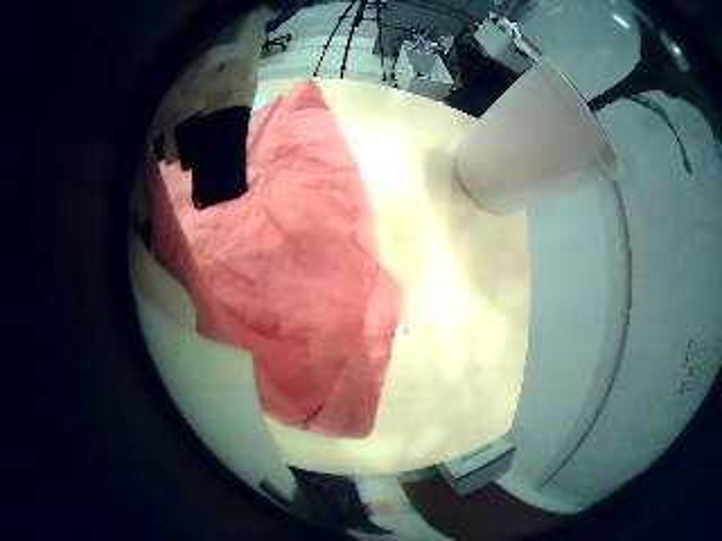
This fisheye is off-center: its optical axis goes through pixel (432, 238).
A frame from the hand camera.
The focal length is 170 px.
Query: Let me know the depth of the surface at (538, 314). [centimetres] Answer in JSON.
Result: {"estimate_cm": 67.7}
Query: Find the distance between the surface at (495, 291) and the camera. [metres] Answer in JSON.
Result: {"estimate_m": 0.276}
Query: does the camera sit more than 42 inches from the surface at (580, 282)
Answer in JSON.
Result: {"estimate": false}
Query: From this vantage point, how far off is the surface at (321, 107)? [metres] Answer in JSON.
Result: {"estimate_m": 0.188}
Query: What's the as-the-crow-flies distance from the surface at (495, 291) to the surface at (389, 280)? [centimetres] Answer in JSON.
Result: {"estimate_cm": 18.6}
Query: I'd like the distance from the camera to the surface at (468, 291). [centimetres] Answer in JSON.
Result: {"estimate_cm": 25.4}
